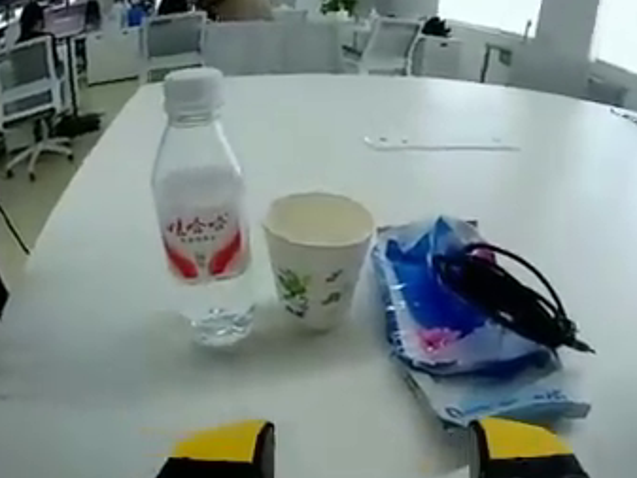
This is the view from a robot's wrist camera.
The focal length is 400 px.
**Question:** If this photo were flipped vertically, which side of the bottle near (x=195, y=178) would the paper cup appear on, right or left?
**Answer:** Right.

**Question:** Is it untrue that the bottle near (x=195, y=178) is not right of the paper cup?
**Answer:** No.

